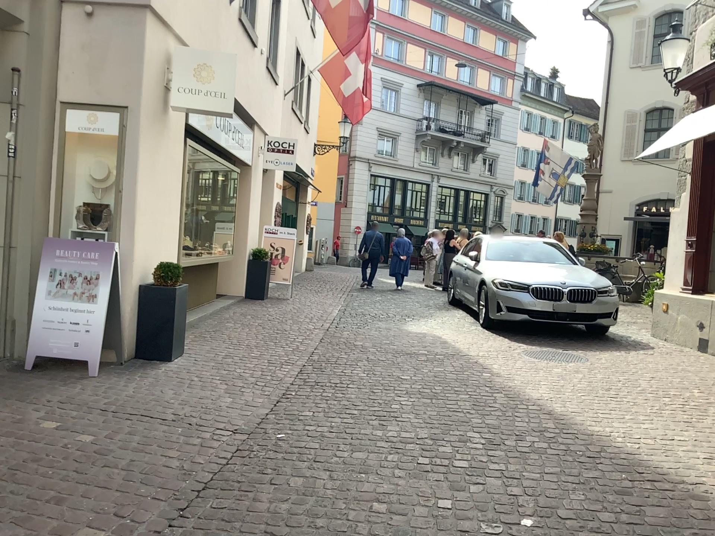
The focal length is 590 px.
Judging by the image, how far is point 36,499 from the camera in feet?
9.27

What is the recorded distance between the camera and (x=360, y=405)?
4.67 m

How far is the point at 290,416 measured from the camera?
434 cm

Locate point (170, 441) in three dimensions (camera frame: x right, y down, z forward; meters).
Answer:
(-1.13, 1.07, 3.69)

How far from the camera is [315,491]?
10.2 ft

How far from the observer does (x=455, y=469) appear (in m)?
3.44

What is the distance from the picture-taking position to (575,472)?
3.41 metres

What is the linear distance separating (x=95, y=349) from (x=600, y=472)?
387cm

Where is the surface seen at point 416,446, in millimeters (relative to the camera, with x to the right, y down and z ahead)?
(410, 1138, 3787)

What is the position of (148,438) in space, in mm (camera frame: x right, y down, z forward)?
(-1268, 1059, 3699)

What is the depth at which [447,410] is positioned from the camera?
15.0 ft

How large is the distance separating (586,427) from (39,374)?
169 inches

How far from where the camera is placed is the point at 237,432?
12.9 ft

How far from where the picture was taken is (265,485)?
316 cm
